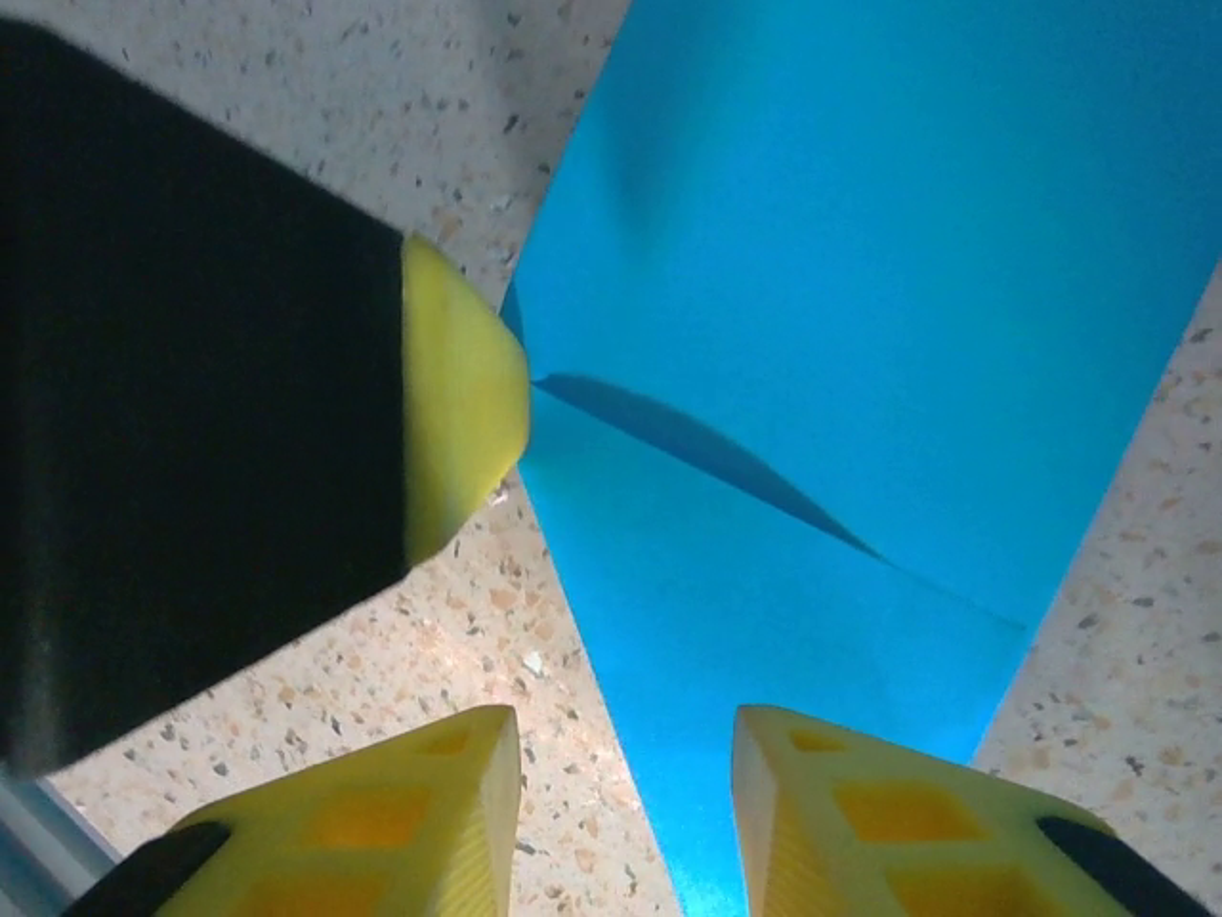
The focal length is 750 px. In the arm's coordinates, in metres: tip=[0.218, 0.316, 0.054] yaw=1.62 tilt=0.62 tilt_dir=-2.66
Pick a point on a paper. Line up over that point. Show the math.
Paper: at (902, 243)
Where the gripper would land: (690, 683)
Error right in the image: about 0.038 m
Error up in the image: about 0.074 m
Image right, in the arm's axes = (cos(yaw), sin(yaw)) = (cos(1.62), sin(1.62)) = (-0.049, 0.999)
Image up, in the arm's axes = (-sin(yaw), cos(yaw)) = (-0.999, -0.049)
Move = error right * image right + error up * image up = 0.038 * (-0.049, 0.999) + 0.074 * (-0.999, -0.049) = (-0.076, 0.034) m
New position = tip + move = (0.218, 0.316) + (-0.076, 0.034) = (0.142, 0.350) m
Distance to move = sqrt((-0.076)^2 + 0.034^2) = 0.083 m
Lined up before the move (within 0.02 m)? 0.083 >= 0.02, so no
